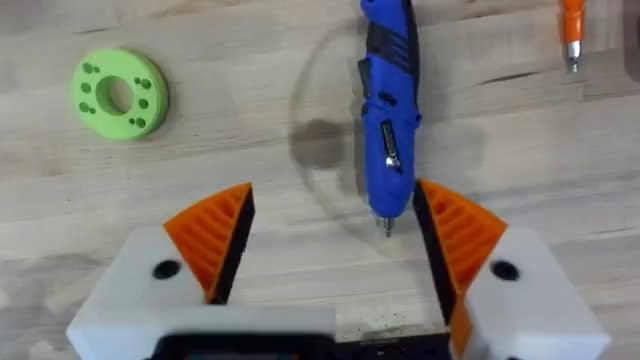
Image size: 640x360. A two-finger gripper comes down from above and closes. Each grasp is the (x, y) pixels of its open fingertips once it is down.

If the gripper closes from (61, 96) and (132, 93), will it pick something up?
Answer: Yes

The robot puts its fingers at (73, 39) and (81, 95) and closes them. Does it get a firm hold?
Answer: No

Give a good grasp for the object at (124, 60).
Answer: [[108, 39], [121, 92]]

